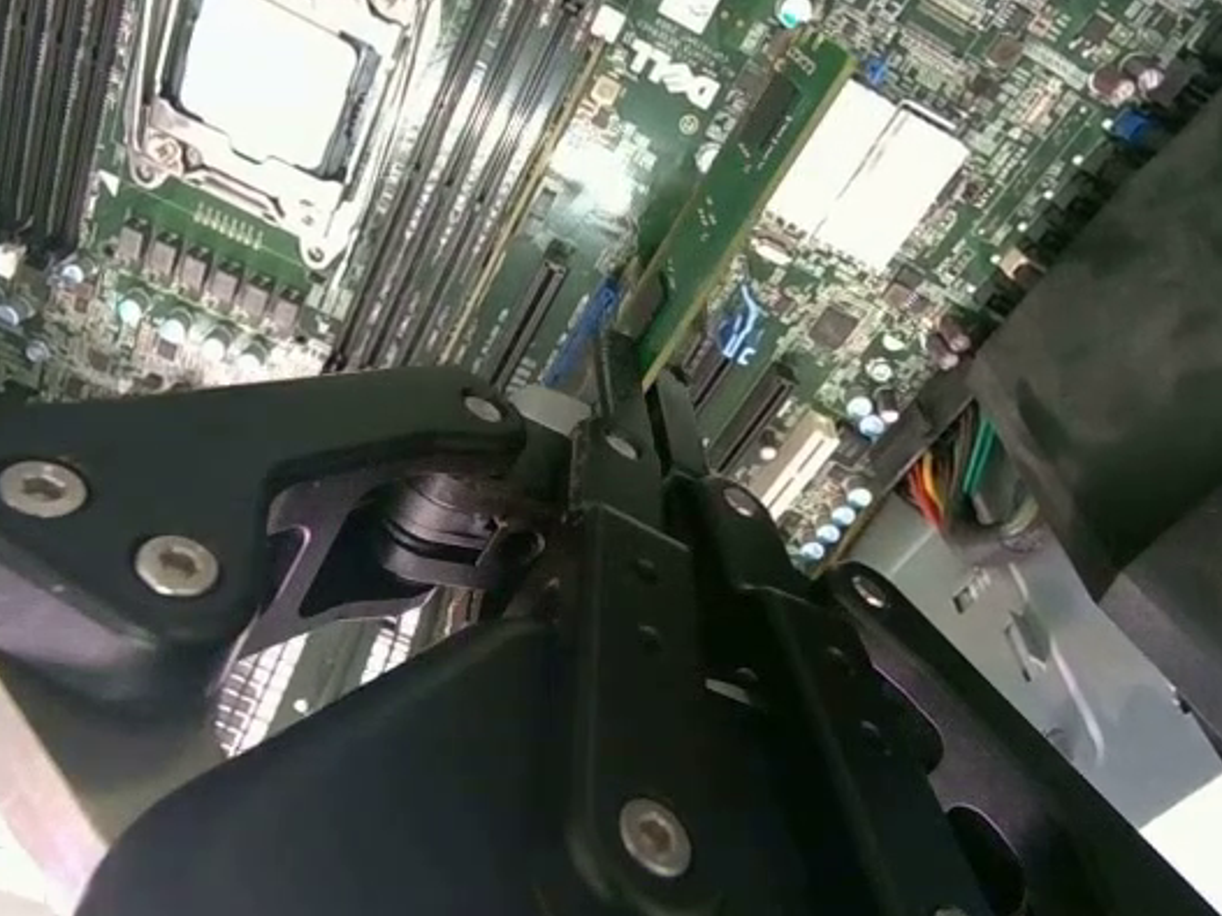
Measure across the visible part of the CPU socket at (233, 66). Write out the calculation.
Actual size ≈ 7.6 cm
Edge pixels: (137, 41), (402, 111)
Size in the image = √((402 - 137)² + (111 - 41)²) = 274 px
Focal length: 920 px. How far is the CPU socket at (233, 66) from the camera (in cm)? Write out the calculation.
Depth = focal length × actual size / size in the image = 920 × 7.6 / 274 = 25.5 cm
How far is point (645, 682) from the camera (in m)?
0.08
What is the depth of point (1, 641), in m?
0.07
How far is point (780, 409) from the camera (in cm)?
29.6
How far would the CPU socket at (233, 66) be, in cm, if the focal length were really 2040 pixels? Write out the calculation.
Depth = focal length × actual size / size in the image = 2040 × 7.6 / 274 = 56.6 cm
